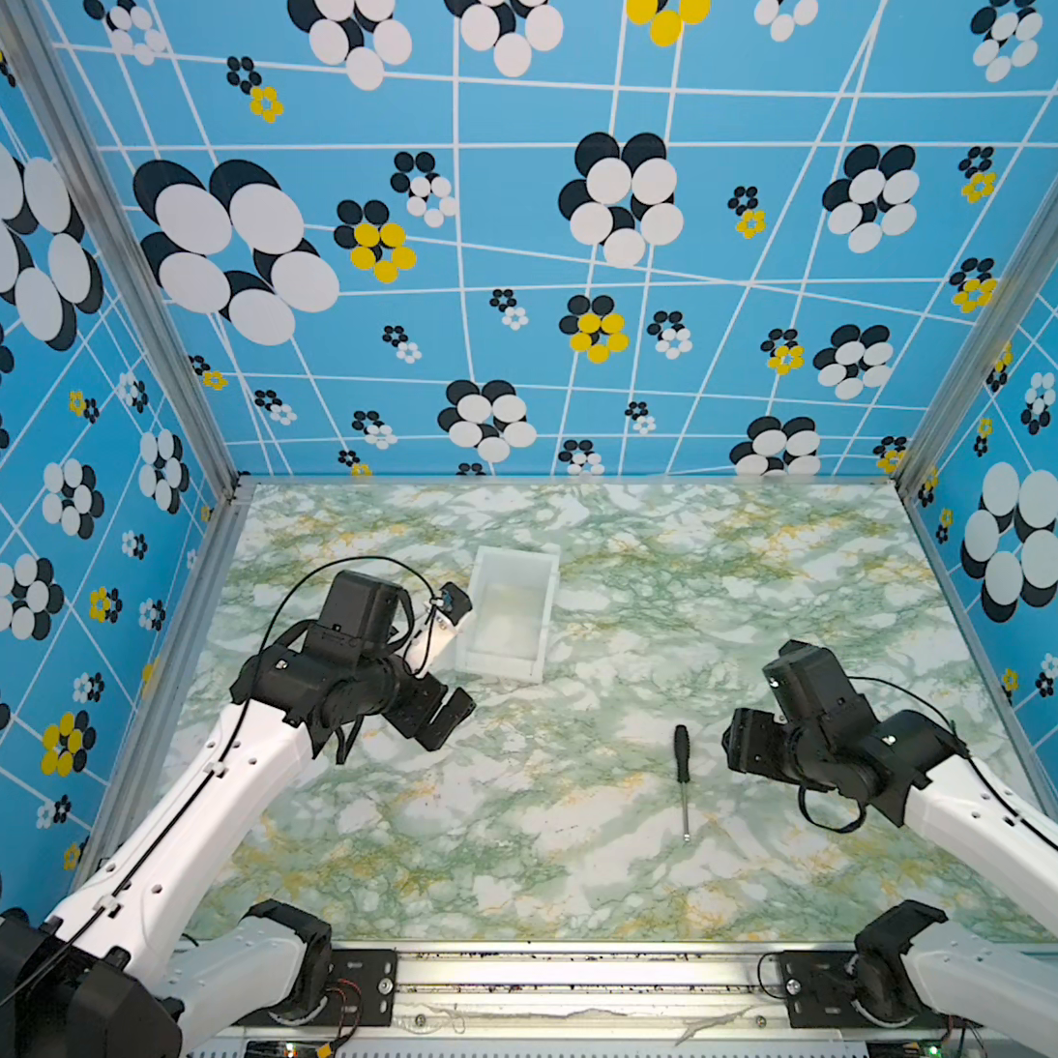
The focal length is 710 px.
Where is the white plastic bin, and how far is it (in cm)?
(513, 589), 107.8 cm
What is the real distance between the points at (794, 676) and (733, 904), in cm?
32.9
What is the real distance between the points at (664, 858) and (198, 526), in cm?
88.9
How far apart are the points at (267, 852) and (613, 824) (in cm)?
41.4
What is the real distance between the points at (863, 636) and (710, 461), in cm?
39.0
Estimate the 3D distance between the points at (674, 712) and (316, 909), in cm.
49.8
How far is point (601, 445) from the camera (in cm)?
122.2
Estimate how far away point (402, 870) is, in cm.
82.9
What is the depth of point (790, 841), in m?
0.848
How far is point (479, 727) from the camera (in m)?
0.942
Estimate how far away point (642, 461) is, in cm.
124.0
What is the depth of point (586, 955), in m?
0.784
